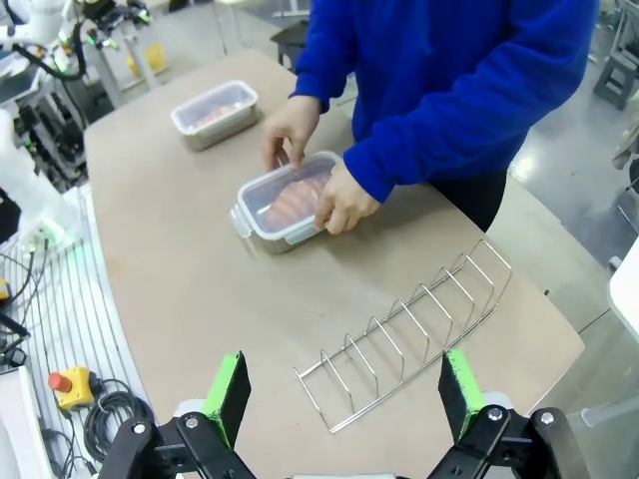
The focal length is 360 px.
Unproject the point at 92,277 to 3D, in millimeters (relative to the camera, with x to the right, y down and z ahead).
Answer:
(-554, 69, 762)

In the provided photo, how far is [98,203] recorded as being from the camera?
0.71 meters

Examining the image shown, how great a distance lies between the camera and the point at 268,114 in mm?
807

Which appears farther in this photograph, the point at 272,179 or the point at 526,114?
the point at 272,179

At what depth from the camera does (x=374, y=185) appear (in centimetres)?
49.5

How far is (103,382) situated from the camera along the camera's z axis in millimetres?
615

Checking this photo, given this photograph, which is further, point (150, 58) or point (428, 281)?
point (150, 58)

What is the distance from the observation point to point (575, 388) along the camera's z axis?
1139 mm

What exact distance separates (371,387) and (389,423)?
0.06 meters

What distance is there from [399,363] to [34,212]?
0.94 meters

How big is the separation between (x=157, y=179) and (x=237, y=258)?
306 millimetres

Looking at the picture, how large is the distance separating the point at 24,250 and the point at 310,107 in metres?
0.92

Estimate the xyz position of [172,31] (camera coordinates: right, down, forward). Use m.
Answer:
(-1.649, -2.435, 3.306)

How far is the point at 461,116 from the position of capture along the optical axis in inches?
16.71

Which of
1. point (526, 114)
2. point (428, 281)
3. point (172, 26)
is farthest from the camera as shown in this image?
point (172, 26)

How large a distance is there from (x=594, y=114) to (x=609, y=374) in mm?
2022

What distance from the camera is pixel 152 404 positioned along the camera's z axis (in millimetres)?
465

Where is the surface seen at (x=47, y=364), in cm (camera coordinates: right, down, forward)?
(-63.3, 26.8, 64.4)

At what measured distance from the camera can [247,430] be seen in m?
0.44

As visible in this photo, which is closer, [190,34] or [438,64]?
[438,64]

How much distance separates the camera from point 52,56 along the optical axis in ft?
4.66

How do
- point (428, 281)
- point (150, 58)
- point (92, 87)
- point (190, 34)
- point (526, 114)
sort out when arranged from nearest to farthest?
point (526, 114) → point (428, 281) → point (92, 87) → point (150, 58) → point (190, 34)

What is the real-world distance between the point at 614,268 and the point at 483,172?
139.6cm
